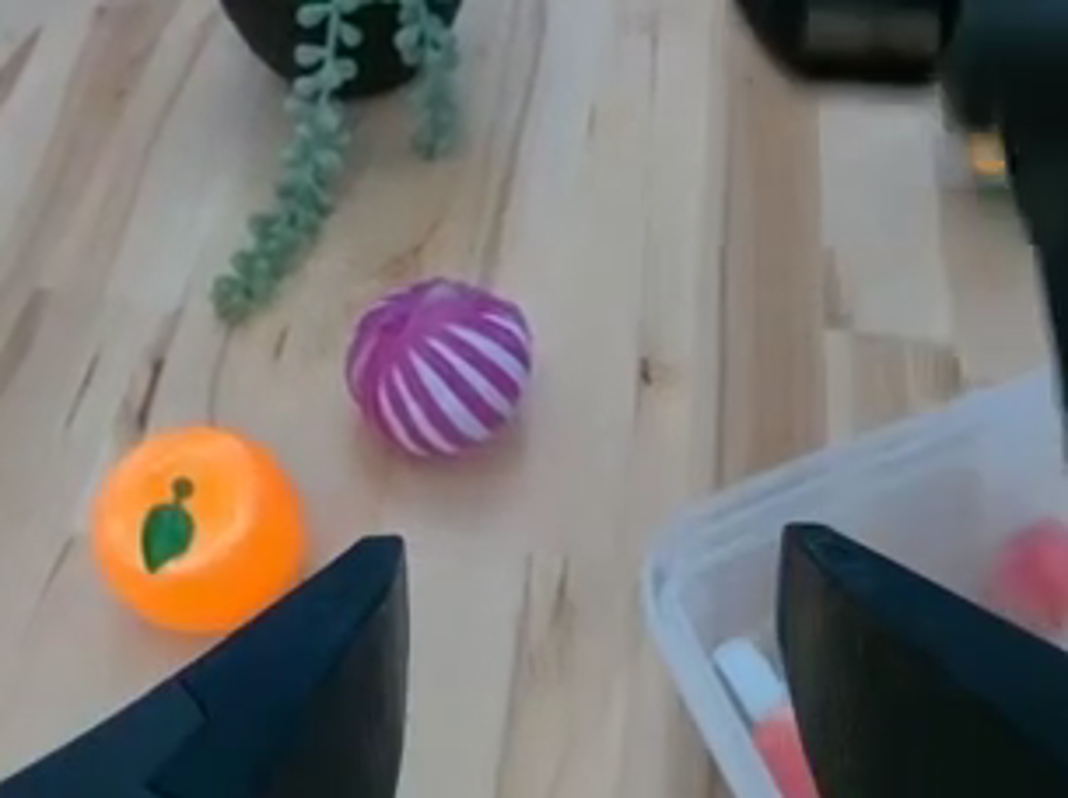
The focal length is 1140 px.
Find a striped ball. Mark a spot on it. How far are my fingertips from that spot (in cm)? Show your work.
Where the fingertips would meet: pixel (588, 582), depth ~ 11.0 cm
Striped ball: pixel (446, 341), depth ~ 31.5 cm
Ahead = object depth - fingertip depth = 31.5 - 11.0 = 20.5 cm
Right of the fingertips ~ -2.0 cm
Down from the fingertips ~ -3.1 cm
Distance = sqrt(ahead**2 + right**2 + down**2) = sqrt(20.5**2 + (-2.0)**2 + (-3.1)**2) = 20.8 cm
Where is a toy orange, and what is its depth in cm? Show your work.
Location: (197, 509)
Edge pixels: (118, 589), (277, 469)
Apparent size = sqrt((277 - 118)**2 + (589 - 469)**2) = 199 px
Actual size ~ 4.8 cm
Distance from the camera = focal length * actual size / apparent size = 1140 * 4.8 / 199 = 27.5 cm
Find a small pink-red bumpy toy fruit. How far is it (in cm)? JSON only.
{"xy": [1052, 565], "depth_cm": 31.1}
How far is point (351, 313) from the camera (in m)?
0.378
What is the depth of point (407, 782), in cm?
28.8
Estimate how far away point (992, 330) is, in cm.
38.4
